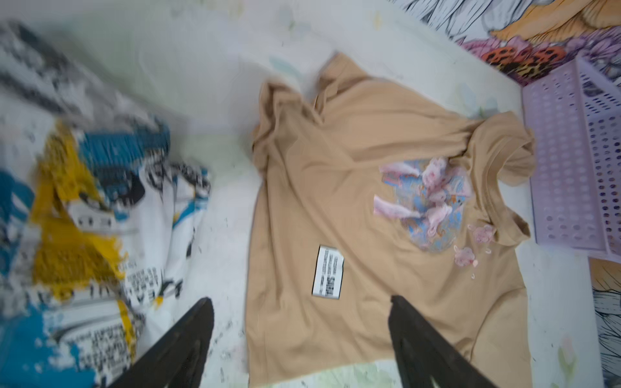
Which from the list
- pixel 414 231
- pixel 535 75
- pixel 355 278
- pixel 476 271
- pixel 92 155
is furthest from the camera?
pixel 535 75

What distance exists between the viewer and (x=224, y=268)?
0.676 feet

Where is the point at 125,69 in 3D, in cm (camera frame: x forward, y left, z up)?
(20.2, 16.5, 10.3)

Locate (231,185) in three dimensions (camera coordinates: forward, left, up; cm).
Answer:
(22.0, 7.2, 0.2)

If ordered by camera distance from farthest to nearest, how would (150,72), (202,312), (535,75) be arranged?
(535,75), (150,72), (202,312)

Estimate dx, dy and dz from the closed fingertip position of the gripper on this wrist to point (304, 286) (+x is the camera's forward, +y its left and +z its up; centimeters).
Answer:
(13.7, -0.2, -4.7)

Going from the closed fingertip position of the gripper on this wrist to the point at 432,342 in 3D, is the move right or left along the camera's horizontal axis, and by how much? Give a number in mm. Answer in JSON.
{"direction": "right", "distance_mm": 44}

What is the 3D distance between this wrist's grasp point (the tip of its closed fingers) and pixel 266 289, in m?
0.135

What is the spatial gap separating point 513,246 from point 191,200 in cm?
49.5

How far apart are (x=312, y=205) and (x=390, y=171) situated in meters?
0.128

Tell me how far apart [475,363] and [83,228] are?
1.508 ft

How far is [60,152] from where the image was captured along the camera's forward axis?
14.1 centimetres

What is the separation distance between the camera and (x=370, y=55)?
1.052 feet

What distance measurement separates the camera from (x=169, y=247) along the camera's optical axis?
0.578 ft

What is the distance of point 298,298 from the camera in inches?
8.91

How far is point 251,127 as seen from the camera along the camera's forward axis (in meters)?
0.237

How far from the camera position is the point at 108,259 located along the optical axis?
0.149 meters

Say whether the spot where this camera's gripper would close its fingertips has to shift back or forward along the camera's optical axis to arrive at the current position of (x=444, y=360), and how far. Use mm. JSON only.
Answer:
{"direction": "back", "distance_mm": 28}

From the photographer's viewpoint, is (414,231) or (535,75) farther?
(535,75)

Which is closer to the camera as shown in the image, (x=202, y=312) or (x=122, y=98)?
(x=202, y=312)

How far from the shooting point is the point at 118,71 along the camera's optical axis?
0.657 feet

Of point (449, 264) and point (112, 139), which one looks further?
point (449, 264)

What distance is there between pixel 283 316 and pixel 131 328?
0.405 feet

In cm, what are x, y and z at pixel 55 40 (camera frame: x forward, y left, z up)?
(18.7, 21.3, 11.8)

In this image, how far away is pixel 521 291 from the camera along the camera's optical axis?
1.184 feet

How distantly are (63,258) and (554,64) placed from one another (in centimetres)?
77.1

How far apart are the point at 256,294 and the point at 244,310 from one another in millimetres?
17
